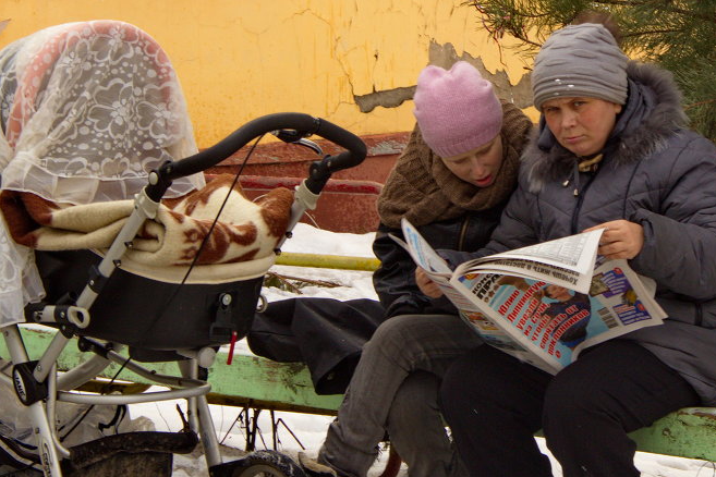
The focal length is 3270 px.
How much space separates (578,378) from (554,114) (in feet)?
2.30

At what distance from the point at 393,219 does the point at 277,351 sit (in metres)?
0.77

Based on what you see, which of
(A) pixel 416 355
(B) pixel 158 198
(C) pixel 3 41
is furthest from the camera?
(C) pixel 3 41

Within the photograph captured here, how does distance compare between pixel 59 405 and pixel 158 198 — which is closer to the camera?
pixel 158 198

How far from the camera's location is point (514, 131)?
8675mm

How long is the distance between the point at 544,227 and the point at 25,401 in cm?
136

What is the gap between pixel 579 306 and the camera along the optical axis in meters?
7.77

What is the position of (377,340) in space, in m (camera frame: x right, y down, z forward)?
(0.05, 0.27, 8.52)

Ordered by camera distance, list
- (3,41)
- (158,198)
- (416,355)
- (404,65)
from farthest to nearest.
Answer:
(404,65) > (3,41) > (416,355) > (158,198)

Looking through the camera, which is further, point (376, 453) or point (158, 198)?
point (376, 453)

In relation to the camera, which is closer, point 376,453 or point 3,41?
point 376,453

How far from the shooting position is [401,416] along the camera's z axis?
8.52 meters

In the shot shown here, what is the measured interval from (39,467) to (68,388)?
214 millimetres

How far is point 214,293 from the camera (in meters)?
7.64

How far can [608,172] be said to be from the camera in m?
7.94

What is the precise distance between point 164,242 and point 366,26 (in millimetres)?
11090

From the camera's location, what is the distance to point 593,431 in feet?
24.7

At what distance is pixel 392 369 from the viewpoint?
27.9 feet

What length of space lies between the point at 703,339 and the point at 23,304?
161 cm

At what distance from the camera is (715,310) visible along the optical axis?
25.6ft

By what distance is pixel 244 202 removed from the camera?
319 inches

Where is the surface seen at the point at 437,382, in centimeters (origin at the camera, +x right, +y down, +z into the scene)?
(21, 38, 858)

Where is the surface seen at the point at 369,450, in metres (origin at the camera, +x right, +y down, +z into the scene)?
(0.03, 0.56, 8.56)
